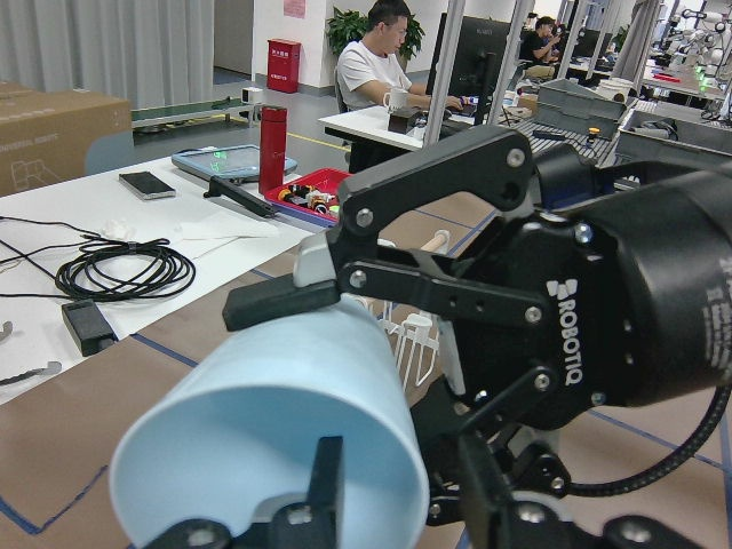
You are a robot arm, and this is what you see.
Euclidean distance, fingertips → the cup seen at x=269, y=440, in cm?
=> Roughly 5.0 centimeters.
